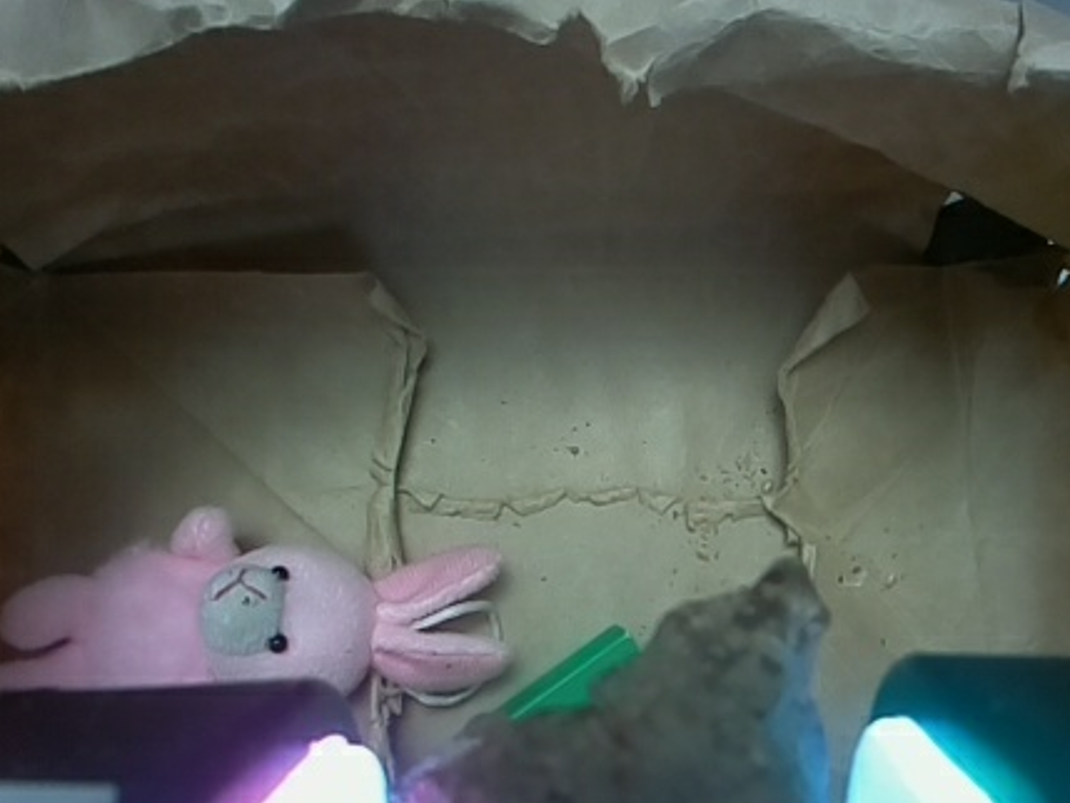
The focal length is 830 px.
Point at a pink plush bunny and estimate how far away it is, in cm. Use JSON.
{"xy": [190, 612], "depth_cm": 17.3}
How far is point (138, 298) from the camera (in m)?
0.209
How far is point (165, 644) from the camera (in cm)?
17.3
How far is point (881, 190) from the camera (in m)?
0.223
